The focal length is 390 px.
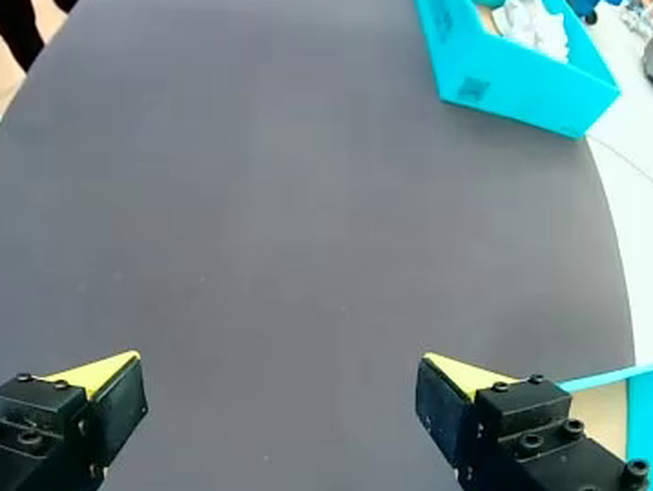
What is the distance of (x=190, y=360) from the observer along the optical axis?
33.7cm

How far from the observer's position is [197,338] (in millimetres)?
347

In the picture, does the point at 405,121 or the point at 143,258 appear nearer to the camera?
the point at 143,258

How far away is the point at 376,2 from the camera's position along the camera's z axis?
614mm

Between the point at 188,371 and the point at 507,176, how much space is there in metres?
0.476

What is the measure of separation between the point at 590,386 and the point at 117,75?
2.529ft

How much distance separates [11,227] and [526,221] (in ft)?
2.150

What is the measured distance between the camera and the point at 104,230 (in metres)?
0.364

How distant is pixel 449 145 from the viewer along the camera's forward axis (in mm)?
500

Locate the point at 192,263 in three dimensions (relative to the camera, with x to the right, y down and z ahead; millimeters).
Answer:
(-135, 20, 373)

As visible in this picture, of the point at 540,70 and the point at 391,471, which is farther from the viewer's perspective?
the point at 540,70

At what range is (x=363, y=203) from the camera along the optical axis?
437mm

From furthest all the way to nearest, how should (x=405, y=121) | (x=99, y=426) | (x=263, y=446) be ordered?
(x=405, y=121), (x=263, y=446), (x=99, y=426)

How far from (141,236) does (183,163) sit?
0.330 ft

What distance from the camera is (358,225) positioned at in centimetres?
42.6

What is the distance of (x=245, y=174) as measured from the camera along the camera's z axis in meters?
0.423

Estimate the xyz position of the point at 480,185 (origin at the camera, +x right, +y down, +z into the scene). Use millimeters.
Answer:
(208, -77, 484)

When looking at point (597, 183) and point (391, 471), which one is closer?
point (391, 471)

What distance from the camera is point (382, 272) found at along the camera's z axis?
1.344ft

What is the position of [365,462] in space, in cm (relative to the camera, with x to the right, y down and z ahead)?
(4.3, 21.2, 33.2)

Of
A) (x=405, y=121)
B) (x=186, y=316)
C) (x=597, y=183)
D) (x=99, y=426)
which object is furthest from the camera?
(x=597, y=183)

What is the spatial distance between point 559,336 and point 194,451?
44.2 centimetres

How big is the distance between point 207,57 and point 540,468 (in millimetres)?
568
